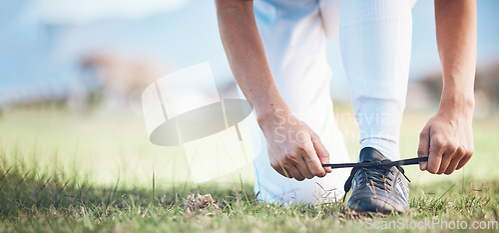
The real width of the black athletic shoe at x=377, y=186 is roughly 10 centimetres.
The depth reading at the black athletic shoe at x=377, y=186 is 95 centimetres.
